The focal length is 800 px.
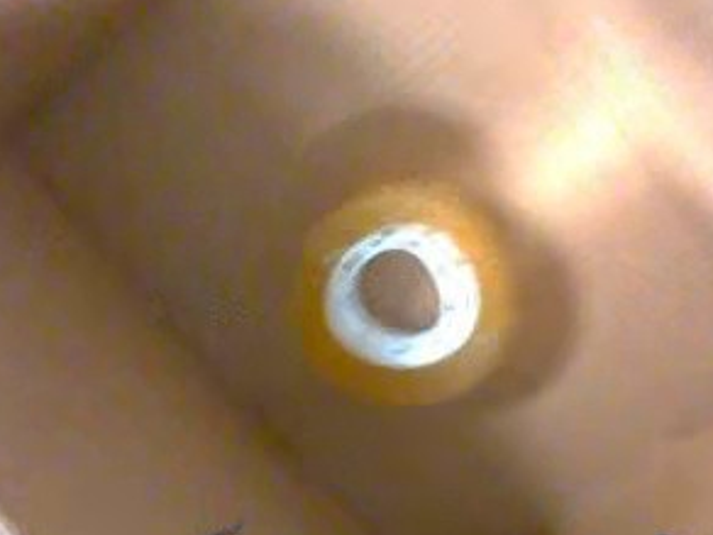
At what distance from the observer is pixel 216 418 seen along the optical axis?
0.717 feet

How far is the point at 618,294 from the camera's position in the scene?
216mm

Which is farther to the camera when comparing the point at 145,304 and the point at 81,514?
the point at 145,304

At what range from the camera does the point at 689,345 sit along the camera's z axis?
0.216m

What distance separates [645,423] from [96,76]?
181mm

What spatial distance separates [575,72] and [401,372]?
0.313ft

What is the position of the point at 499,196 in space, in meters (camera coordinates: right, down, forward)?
(0.040, -0.019, 0.216)

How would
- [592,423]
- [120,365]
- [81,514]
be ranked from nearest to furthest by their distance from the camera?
1. [81,514]
2. [120,365]
3. [592,423]

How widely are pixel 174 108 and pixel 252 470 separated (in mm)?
99

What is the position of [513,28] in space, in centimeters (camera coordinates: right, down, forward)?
(4.2, -6.3, 20.8)

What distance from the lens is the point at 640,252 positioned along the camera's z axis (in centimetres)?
21.3

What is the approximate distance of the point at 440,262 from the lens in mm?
219

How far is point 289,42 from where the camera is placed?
0.216 meters

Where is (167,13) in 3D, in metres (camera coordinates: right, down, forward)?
(-0.049, -0.067, 0.218)

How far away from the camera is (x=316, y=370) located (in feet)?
0.752

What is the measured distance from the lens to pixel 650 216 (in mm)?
212

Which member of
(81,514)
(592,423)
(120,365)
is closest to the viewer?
(81,514)

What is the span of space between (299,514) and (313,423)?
2.7 centimetres

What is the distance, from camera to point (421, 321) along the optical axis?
0.223 m

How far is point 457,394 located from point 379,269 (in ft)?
0.139

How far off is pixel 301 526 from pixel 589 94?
0.139 m

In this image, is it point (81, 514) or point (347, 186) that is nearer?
point (81, 514)

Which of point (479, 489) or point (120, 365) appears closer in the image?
point (120, 365)
